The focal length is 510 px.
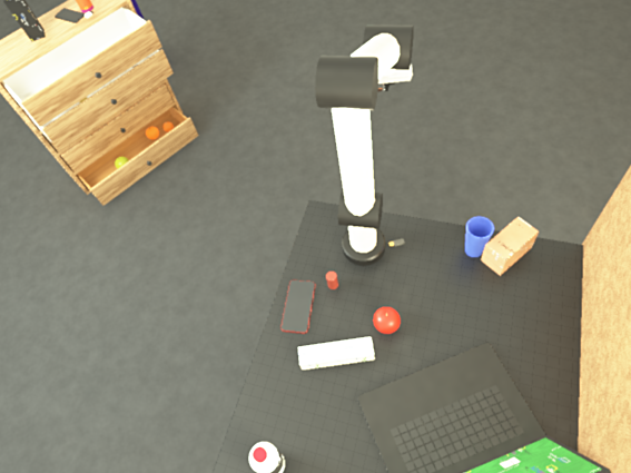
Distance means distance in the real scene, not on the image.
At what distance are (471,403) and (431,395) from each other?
8.8cm

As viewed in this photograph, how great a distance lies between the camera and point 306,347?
124.2 centimetres

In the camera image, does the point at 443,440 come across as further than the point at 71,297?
No

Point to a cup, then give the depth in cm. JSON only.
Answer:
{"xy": [479, 229], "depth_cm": 133.1}

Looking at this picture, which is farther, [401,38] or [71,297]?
[71,297]

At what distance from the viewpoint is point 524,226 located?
1300 millimetres

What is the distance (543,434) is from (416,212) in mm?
1470

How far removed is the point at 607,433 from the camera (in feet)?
3.115

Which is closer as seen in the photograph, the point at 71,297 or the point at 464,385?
the point at 464,385

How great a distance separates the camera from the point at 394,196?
2536mm

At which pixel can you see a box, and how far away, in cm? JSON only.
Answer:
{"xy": [509, 245], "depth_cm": 127.7}

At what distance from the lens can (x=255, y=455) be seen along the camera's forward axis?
1.038 m

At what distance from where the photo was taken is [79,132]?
7.597 ft

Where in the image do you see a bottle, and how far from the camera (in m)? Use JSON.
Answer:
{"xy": [266, 460], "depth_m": 1.046}

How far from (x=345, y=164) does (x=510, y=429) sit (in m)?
0.677

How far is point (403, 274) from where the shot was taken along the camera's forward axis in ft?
4.457

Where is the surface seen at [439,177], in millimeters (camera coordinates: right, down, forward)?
(621, -297, 2564)

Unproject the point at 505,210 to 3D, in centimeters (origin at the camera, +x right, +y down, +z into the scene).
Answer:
(89.6, -12.1, 241.4)

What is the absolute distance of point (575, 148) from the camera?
2.556 metres

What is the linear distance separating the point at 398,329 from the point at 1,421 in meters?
1.889
